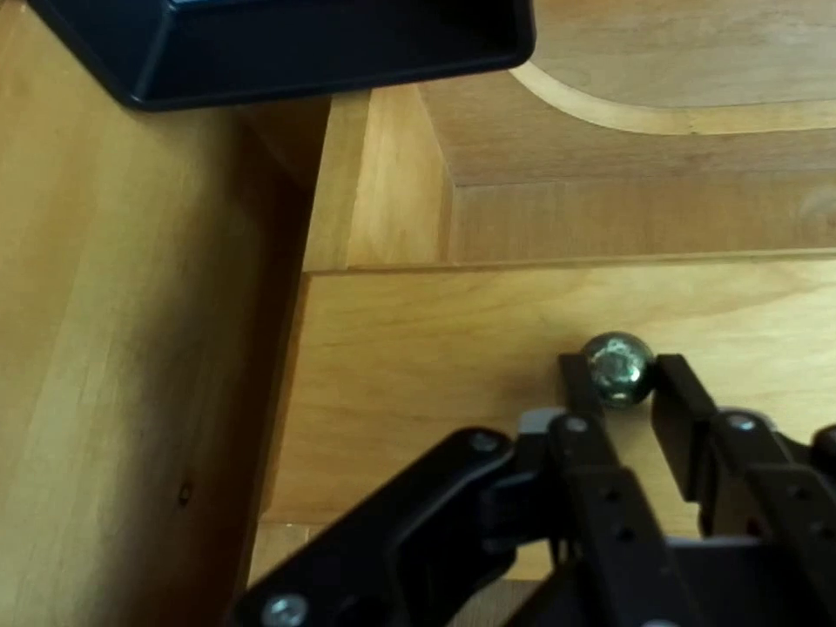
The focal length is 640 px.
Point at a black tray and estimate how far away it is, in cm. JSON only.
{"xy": [333, 74], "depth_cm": 25.1}
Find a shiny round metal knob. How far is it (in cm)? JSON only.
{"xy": [619, 367], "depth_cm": 16.8}
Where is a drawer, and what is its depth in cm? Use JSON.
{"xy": [437, 348], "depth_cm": 19.6}
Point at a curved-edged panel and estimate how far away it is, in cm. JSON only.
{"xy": [778, 61], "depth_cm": 32.4}
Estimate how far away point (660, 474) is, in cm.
17.0
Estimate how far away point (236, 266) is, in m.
0.338
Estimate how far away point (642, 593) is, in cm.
7.5
